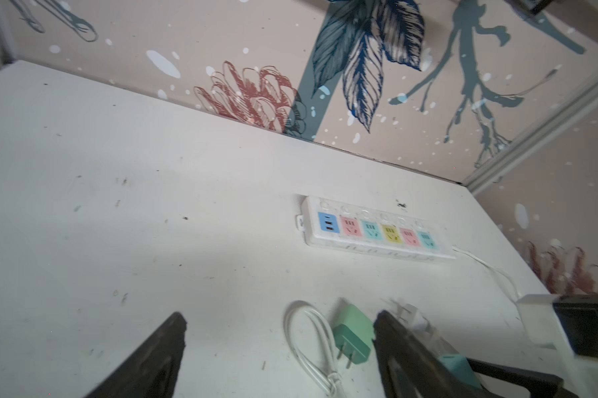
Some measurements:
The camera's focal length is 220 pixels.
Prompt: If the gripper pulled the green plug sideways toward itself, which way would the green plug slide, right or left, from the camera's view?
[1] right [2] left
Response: [2]

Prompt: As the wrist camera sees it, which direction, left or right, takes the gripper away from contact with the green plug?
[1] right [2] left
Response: [2]

